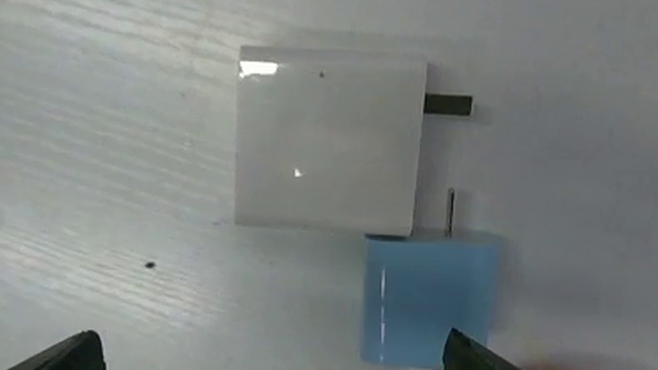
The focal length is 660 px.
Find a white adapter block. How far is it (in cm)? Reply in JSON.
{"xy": [325, 119], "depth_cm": 19.6}
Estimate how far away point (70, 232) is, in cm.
23.8
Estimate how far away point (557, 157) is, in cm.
21.9
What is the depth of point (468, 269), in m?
0.206
